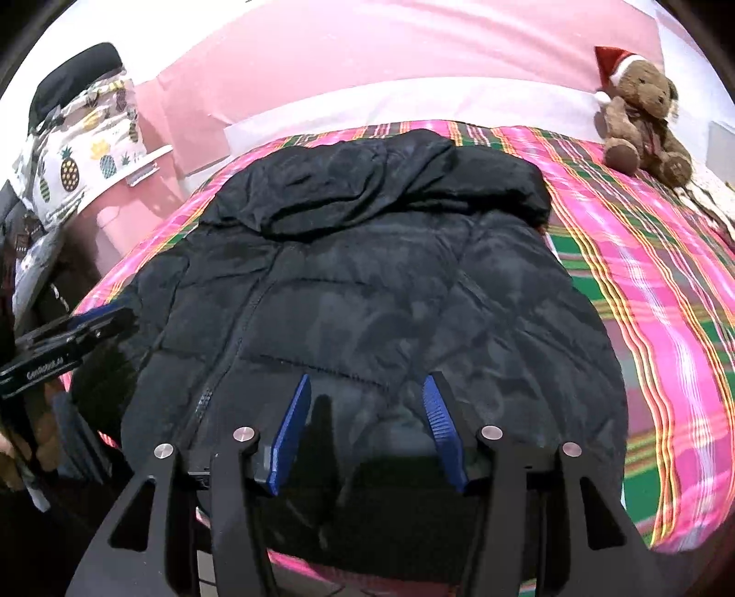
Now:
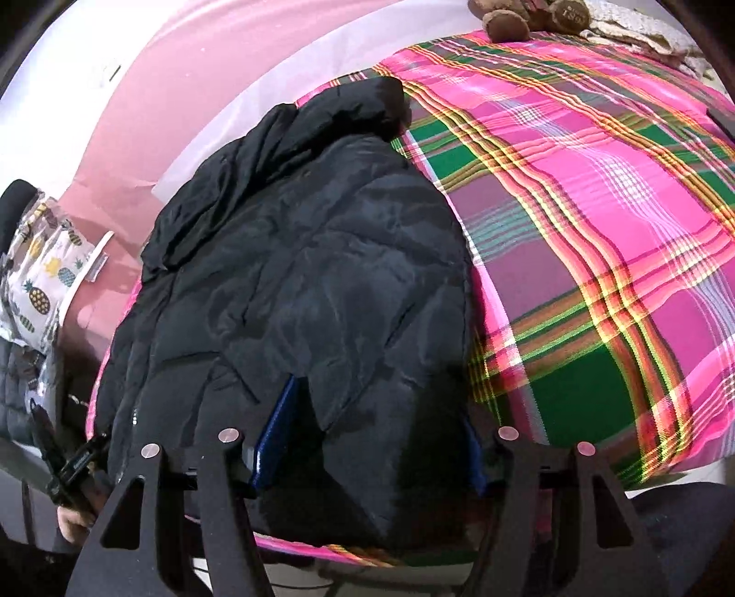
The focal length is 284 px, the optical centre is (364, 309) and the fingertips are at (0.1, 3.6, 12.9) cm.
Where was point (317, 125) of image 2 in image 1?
[487, 186]
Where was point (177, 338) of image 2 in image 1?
[295, 333]
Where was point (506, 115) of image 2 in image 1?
[623, 264]
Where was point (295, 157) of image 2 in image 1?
[448, 201]
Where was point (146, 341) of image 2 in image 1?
[225, 307]
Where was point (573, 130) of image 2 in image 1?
[664, 303]
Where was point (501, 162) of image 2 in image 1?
[621, 313]
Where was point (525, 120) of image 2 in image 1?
[634, 277]
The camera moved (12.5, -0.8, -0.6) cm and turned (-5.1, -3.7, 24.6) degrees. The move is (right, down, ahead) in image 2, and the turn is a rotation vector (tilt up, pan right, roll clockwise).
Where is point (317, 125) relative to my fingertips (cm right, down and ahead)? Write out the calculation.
Match in image 1: (487, 186)
Lens distortion: too large to triangulate
Depth by eye ≈ 24.9 cm
Right of the camera ≈ -4.9 cm
Down from the camera ≈ -19.3 cm
From the fingertips = (right, down, depth) − fingertips = (-4.9, -19.3, 24.9) − (0.1, 3.6, 12.9) = (-5.0, -22.9, 12.0) cm
Would closing now pinch that exact spot? no
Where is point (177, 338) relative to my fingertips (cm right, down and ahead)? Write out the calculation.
Match in image 1: (295, 333)
Lens distortion: too large to triangulate
Depth by eye ≈ 17.8 cm
Right of the camera ≈ -14.0 cm
Down from the camera ≈ 2.2 cm
From the fingertips = (right, down, depth) − fingertips = (-14.0, 2.2, 17.8) − (0.1, 3.6, 12.9) = (-14.1, -1.4, 4.9) cm
Would closing now pinch that exact spot? no
